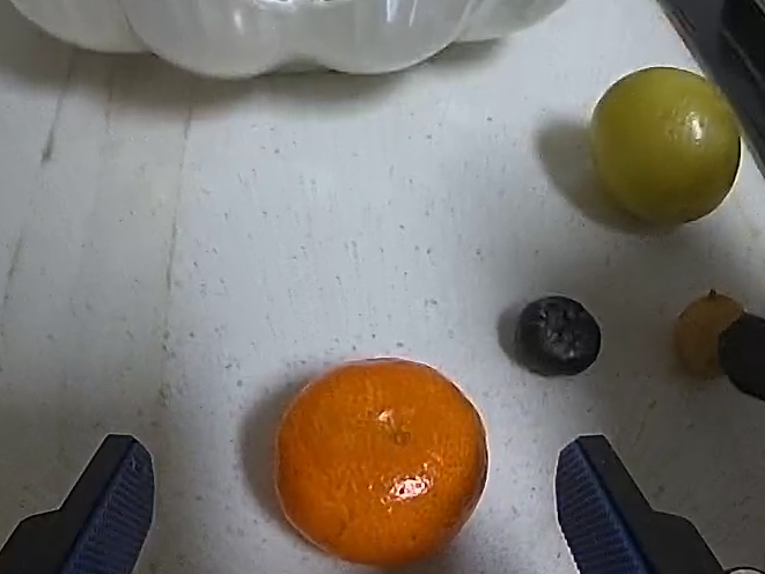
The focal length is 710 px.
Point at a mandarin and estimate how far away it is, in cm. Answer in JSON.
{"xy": [381, 462], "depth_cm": 13.2}
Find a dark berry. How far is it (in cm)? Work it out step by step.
Pixel: (557, 335)
Edges: (552, 376), (560, 295)
Apparent size = sqrt((560 - 552)^2 + (376 - 295)^2) = 81 px
True size: about 2.1 cm
Depth = focal length * true size / apparent size = 710 * 2.1 / 81 = 18.4 cm
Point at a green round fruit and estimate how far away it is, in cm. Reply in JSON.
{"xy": [667, 144], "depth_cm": 18.4}
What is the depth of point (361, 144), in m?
0.229
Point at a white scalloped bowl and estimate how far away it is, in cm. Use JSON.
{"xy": [248, 31], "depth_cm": 18.3}
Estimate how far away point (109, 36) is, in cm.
20.0
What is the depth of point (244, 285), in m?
0.195
